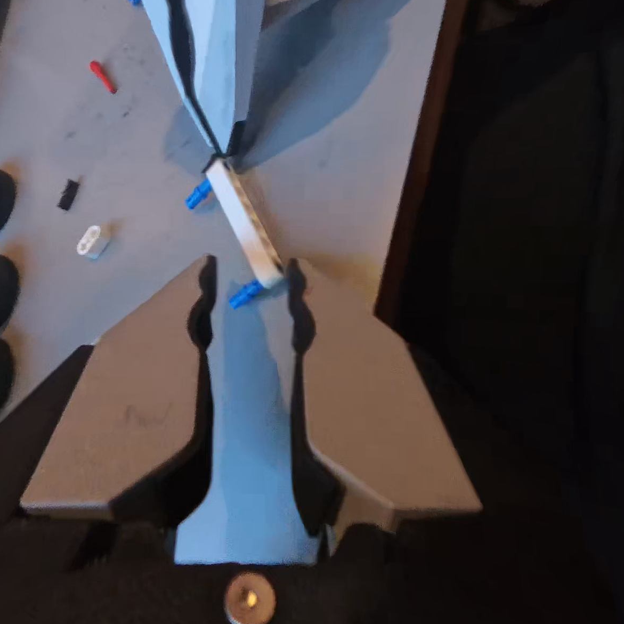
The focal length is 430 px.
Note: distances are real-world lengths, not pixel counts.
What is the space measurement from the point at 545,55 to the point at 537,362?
0.15 m

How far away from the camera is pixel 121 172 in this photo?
19.8 cm

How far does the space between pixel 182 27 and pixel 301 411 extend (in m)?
0.14

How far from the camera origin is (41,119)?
0.755 ft

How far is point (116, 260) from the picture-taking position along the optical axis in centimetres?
18.8

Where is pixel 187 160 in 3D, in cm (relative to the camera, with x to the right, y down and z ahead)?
(-5.7, -6.8, 18.4)

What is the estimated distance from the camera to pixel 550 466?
212 mm

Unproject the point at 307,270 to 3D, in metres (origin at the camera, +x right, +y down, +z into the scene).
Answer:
(-0.002, -0.012, 0.122)

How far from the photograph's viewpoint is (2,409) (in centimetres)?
19.8

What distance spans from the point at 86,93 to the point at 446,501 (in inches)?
10.11

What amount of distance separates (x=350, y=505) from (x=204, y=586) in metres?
0.03

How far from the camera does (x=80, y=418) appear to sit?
7.3cm

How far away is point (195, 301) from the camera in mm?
104

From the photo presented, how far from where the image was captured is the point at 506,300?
22.4cm

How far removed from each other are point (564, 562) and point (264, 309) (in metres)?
0.11

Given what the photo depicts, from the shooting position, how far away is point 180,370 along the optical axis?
0.09 meters

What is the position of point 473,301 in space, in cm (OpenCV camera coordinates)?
(7.9, -0.6, 23.1)
